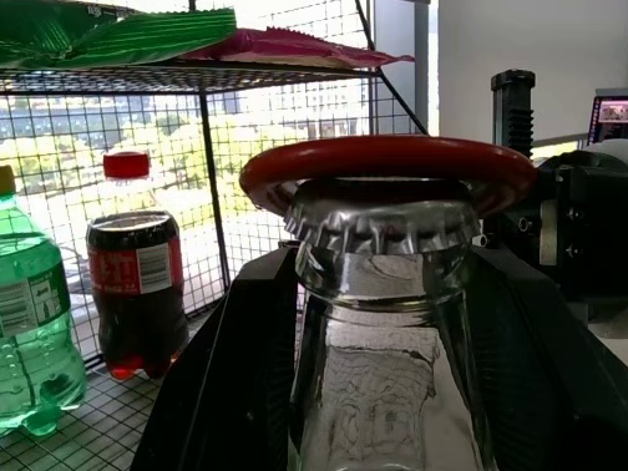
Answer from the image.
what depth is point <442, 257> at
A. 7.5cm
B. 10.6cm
A
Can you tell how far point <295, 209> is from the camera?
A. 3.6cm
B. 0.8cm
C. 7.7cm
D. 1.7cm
C
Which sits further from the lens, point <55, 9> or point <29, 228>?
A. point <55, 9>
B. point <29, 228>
B
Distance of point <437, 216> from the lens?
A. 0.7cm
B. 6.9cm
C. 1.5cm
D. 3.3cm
B
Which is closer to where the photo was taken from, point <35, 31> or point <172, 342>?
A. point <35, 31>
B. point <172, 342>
A
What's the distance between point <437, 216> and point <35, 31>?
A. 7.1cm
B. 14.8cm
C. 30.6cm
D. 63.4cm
B
